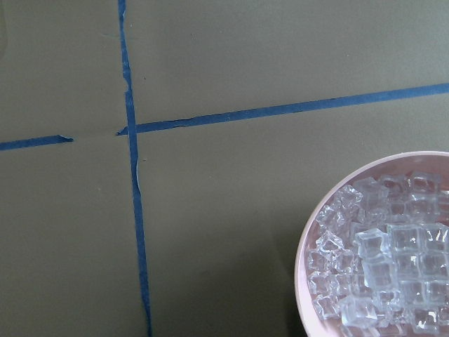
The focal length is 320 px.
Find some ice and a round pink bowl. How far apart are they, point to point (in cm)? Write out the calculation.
Ice: pixel (359, 314), depth ~ 29.4 cm
Round pink bowl: pixel (433, 161), depth ~ 26.7 cm
Offset across the image ~ 14.7 cm
Depth offset = 29.4 - 26.7 = 2.7 cm
Straight-line distance = sqrt(offset across the image**2 + depth offset**2) = sqrt(14.7**2 + 2.7**2) = 14.9 cm
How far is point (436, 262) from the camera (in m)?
0.287
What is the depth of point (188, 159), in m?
0.374
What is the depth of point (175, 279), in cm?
37.0
